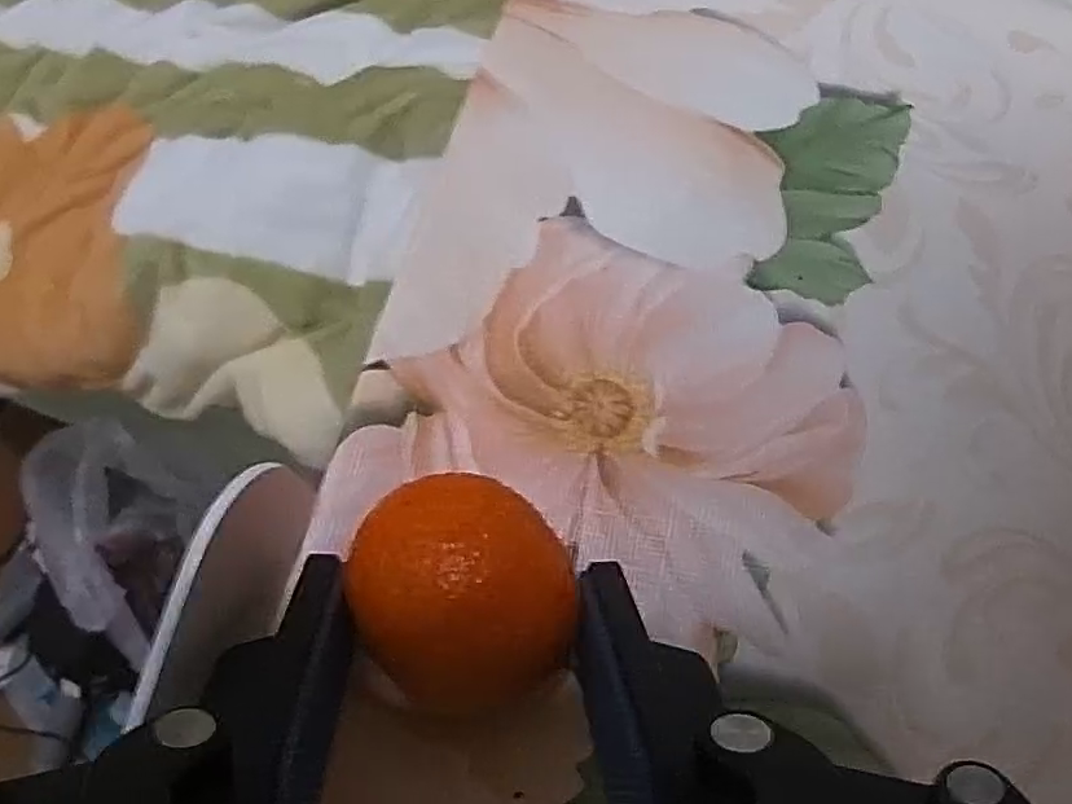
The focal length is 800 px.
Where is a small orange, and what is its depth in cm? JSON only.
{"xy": [460, 588], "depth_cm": 10.0}
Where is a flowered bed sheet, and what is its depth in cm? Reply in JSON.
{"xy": [712, 102], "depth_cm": 17.0}
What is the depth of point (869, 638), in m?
0.118
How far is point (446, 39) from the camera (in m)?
0.454
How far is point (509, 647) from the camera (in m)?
0.100
